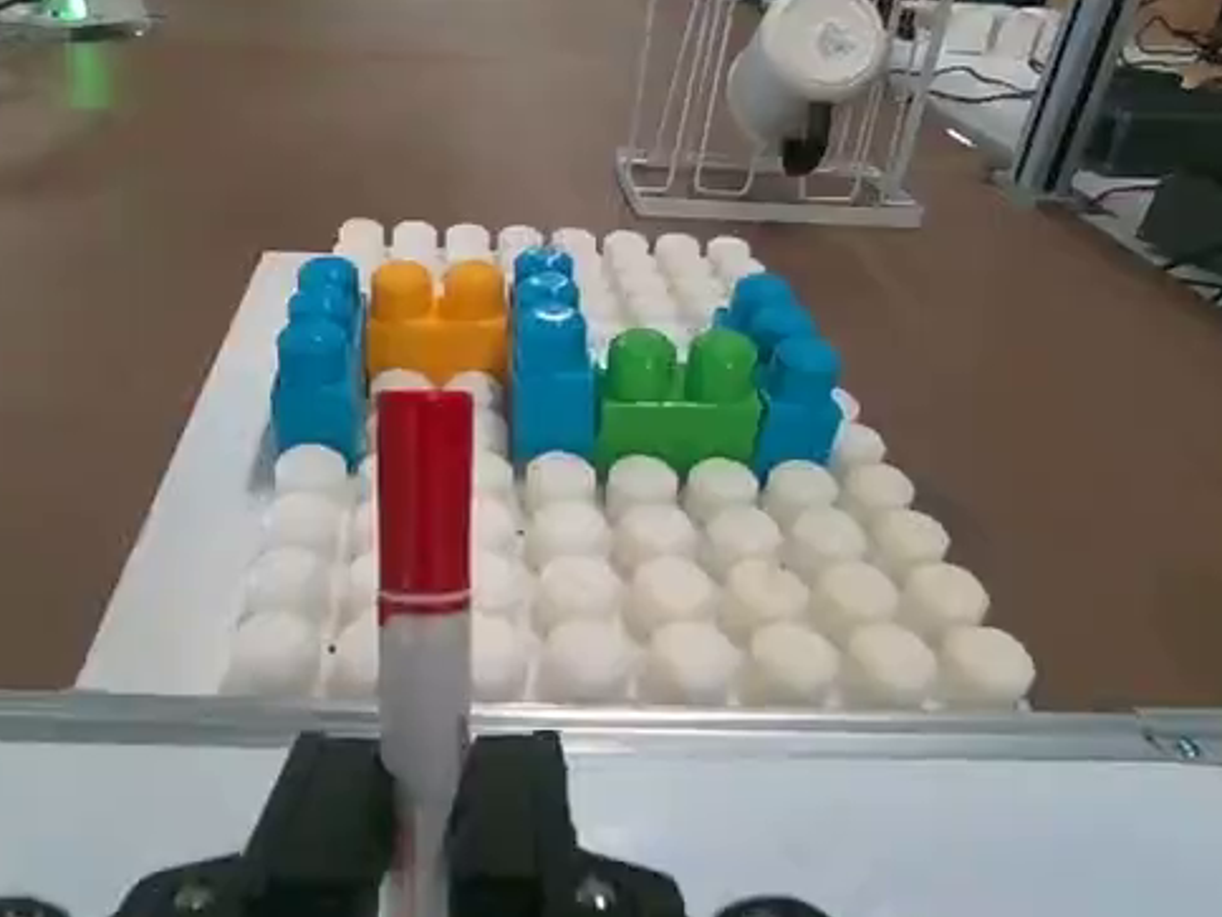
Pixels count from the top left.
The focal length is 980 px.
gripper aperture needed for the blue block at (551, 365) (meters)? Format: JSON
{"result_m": 0.032}
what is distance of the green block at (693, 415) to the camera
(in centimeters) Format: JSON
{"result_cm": 37.7}
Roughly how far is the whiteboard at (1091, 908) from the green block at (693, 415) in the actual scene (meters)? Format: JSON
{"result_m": 0.202}
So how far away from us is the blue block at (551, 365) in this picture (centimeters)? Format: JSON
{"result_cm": 37.0}
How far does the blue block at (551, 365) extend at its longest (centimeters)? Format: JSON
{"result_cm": 5.5}
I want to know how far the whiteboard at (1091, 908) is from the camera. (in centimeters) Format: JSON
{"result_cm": 24.2}
